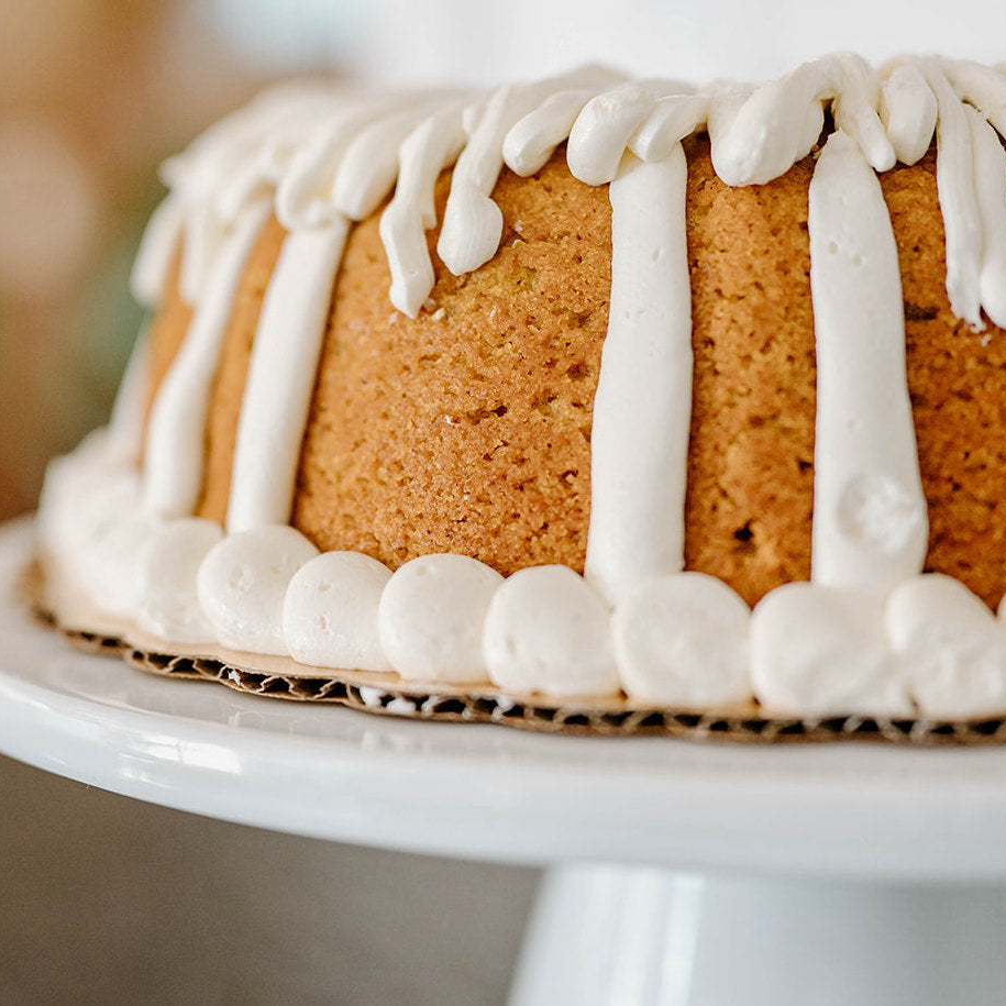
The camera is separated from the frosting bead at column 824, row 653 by 30.0 cm.
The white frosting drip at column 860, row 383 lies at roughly 31.8 cm from the camera.
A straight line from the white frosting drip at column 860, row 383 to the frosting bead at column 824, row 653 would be 4.7 cm long.
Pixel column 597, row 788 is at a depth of 27.7 cm.
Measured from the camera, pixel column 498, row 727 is 30.8 cm away.
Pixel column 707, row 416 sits 32.9 cm from the camera.
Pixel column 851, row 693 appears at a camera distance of 29.9 cm.
